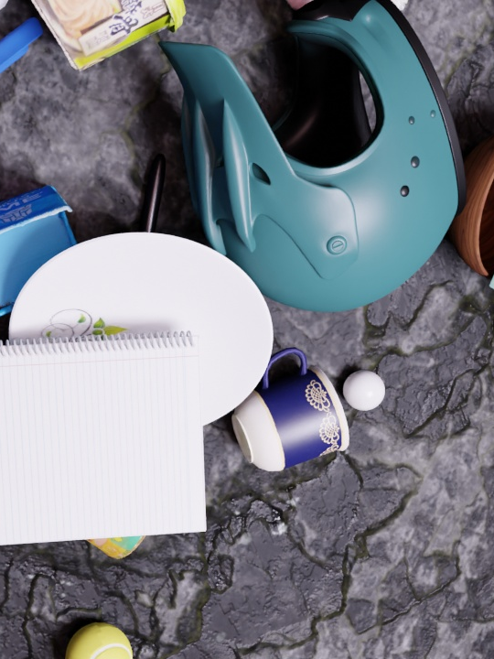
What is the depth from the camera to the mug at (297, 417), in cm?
79.9
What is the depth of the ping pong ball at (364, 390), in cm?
83.8
